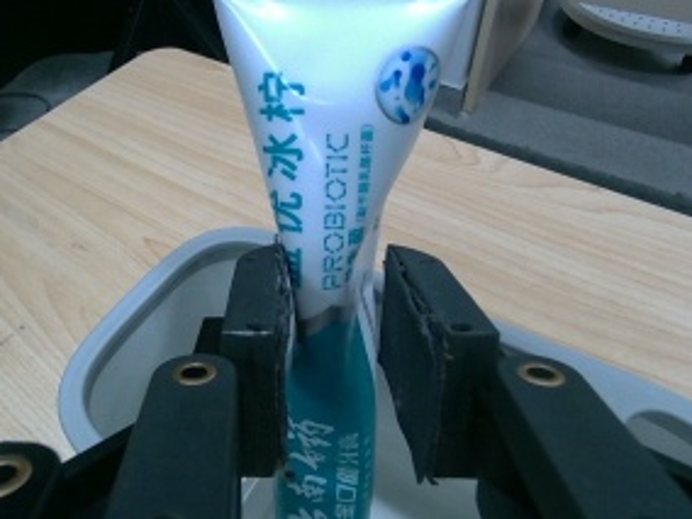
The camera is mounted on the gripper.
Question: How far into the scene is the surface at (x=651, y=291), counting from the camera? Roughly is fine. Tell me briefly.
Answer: 29 cm from the camera.

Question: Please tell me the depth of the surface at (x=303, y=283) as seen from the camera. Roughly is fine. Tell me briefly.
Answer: About 9 cm from the camera.

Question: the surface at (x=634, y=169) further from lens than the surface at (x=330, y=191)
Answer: Yes

